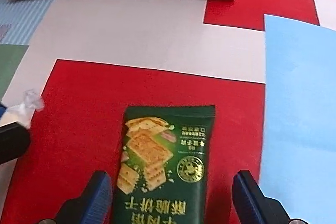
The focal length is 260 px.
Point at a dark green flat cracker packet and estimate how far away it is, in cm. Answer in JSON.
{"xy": [163, 182], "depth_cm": 12.5}
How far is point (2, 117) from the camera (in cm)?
11.9
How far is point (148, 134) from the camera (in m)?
0.138
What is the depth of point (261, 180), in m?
0.131
